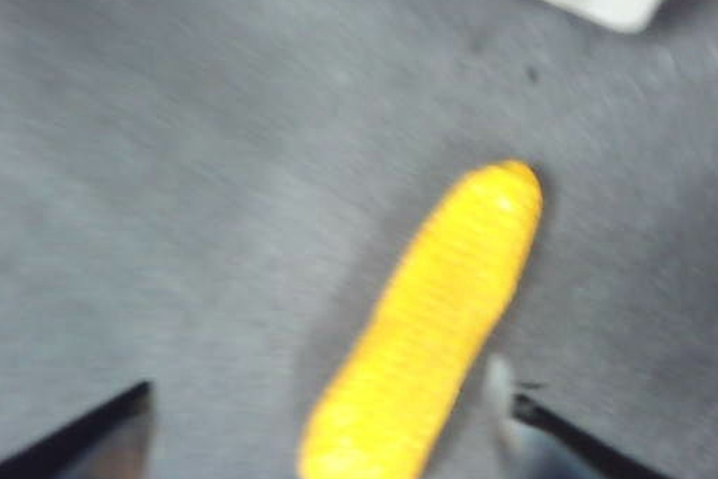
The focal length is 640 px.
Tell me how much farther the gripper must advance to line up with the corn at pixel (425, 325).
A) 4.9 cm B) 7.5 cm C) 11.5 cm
B)
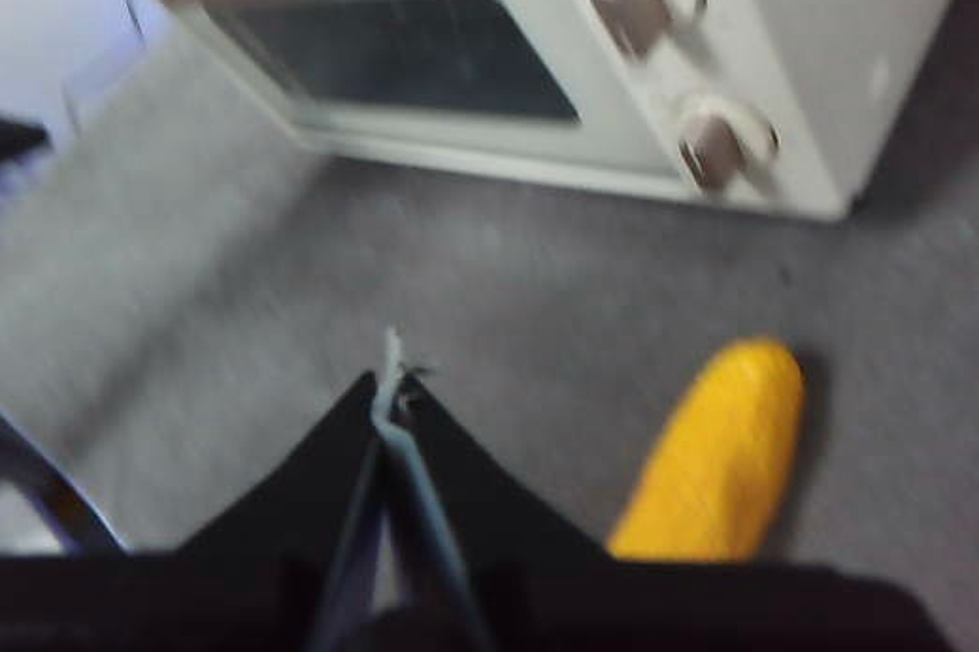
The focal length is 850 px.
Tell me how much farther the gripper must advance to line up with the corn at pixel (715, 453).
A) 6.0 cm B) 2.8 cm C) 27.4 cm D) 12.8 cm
D)
